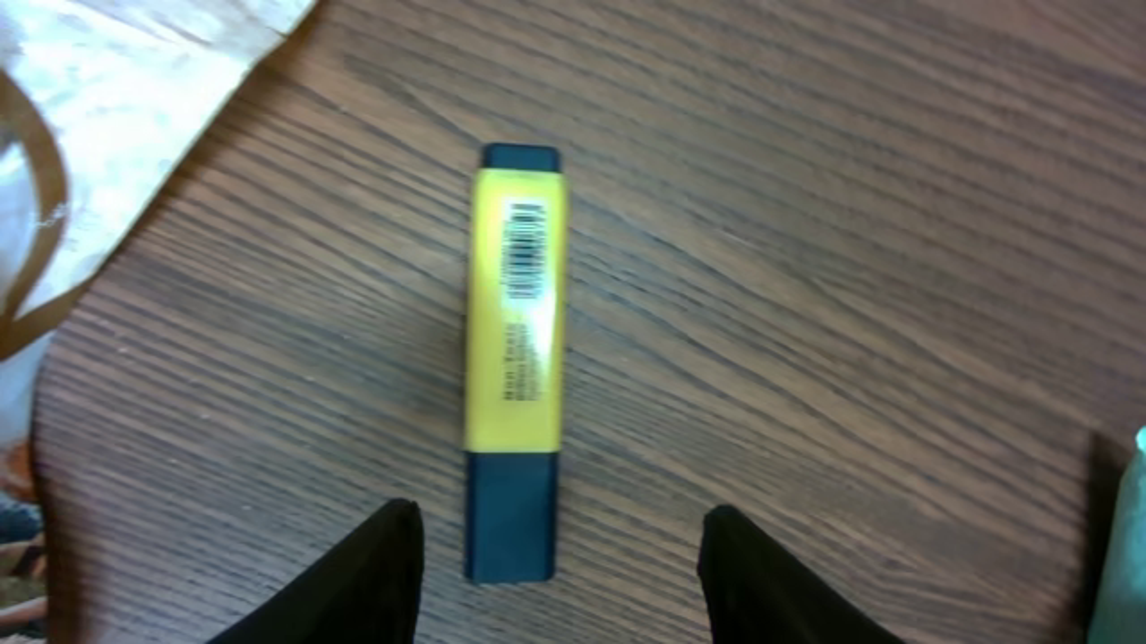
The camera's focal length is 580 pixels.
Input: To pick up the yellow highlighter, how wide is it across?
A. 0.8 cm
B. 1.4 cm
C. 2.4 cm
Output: C
